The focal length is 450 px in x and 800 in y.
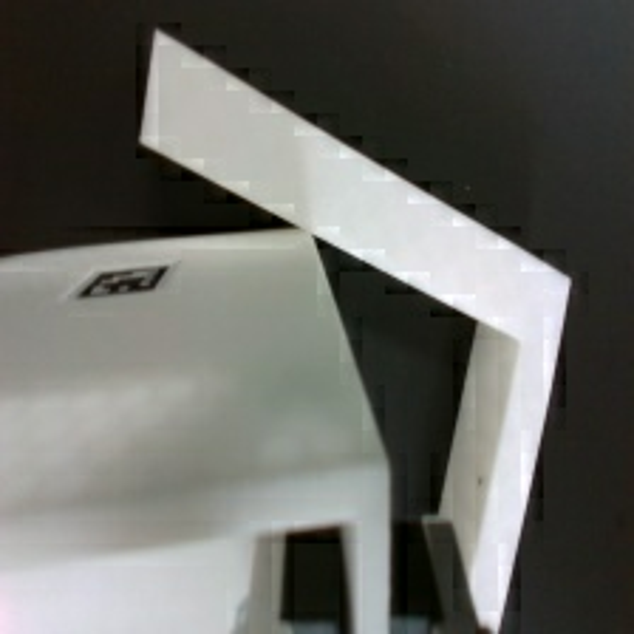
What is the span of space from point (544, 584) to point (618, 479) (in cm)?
5.3

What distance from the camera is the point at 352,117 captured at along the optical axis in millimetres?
188

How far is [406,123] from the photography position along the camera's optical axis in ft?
0.636

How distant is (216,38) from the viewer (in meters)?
0.171

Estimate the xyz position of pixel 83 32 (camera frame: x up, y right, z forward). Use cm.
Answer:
(5.6, -8.5, 16.0)

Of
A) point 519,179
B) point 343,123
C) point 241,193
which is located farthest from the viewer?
point 519,179

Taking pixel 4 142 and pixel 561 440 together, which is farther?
pixel 561 440

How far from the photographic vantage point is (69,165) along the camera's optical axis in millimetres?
165

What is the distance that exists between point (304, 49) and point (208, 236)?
0.057 metres

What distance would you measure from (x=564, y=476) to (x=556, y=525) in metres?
0.016

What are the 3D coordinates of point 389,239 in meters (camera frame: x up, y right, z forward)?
(0.015, 0.025, 0.166)

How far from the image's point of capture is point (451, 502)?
215 millimetres

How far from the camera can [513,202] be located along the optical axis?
21.1 cm

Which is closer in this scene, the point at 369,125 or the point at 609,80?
the point at 369,125

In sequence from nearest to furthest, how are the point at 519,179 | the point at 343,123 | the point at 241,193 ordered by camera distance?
the point at 241,193 < the point at 343,123 < the point at 519,179

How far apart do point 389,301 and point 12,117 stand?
0.151 m

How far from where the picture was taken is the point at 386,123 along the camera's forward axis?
0.628 feet

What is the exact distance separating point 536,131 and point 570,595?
0.483ft

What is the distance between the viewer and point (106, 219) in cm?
17.0

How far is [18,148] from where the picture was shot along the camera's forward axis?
160 millimetres

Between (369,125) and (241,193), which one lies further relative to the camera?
(369,125)

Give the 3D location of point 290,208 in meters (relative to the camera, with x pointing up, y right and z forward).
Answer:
(0.020, -0.011, 0.155)

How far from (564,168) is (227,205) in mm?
159
